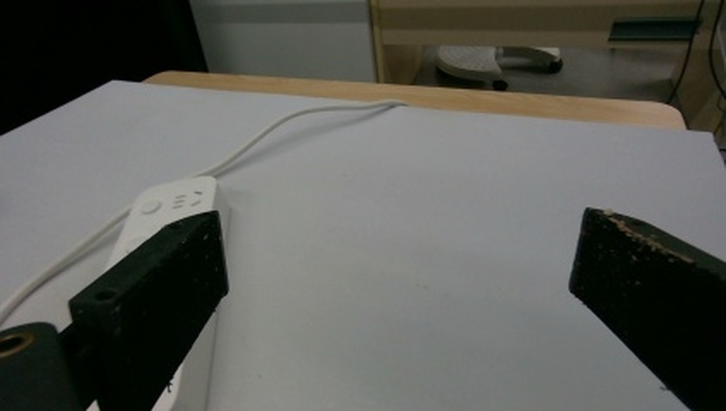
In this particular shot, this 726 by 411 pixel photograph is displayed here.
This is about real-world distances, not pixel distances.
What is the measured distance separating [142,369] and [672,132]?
1.449 feet

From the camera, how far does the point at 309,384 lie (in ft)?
0.658

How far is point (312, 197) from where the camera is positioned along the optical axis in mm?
326

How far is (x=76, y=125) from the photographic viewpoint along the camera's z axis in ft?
1.673

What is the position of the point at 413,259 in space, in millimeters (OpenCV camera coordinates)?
(36, 38, 260)

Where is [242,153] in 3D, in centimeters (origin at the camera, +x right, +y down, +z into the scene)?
(-12.6, -5.4, 38.9)

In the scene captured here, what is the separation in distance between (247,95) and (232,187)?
224 millimetres

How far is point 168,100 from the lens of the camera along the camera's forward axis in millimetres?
545

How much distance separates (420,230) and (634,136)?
0.236 meters

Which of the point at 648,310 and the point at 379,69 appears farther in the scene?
the point at 379,69

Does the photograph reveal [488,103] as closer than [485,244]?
No

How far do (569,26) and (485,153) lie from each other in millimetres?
1002

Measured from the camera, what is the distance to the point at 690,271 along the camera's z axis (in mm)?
64

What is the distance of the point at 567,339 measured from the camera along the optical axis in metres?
0.204

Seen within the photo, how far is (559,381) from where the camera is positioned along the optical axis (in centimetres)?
18.8

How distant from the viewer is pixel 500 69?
1.813 metres

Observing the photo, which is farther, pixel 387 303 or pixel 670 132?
pixel 670 132
